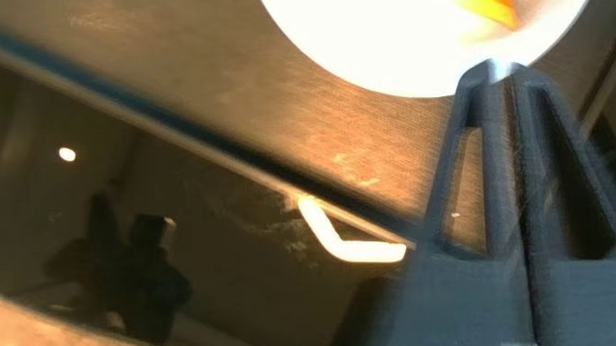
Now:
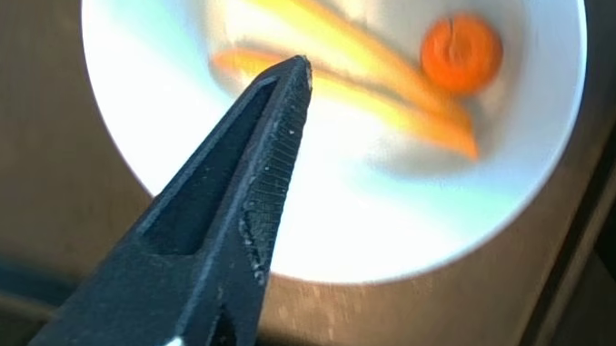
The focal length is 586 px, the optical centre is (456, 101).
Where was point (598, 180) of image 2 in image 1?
[606, 68]
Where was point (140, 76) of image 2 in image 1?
out of view
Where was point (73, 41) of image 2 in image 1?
out of view
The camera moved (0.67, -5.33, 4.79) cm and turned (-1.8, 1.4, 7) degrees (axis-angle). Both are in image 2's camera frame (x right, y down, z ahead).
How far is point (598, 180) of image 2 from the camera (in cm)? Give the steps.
Same point in image 1: (606, 68)
Lens distortion: small
Without the rotation = (606, 68) rotated by (1.8, -1.4, -7) degrees = (585, 33)
Shift in y = 33 - 180 = -147 px
Pixels from centre = 33 - 101 = -68 px
Depth = (focal length * move down - pixels from centre * move ahead) / shift = (586 * (-5.33) - (-68) * 4.79) / (-147) = (-3123.38 - (-325.72)) / (-147) = -2797.66 / (-147) = 19.0 cm
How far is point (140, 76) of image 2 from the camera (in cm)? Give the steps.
Same point in image 1: out of view, so can't triangulate
Depth by eye: about 15.9 cm
